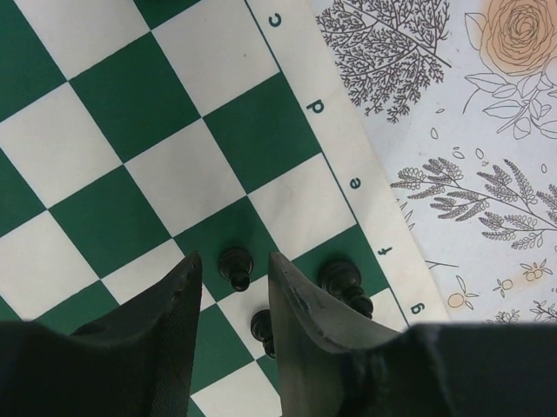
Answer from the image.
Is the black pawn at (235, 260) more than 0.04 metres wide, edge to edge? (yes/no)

No.

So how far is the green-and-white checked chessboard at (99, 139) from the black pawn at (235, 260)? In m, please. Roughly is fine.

Straight line: 0.07 metres.

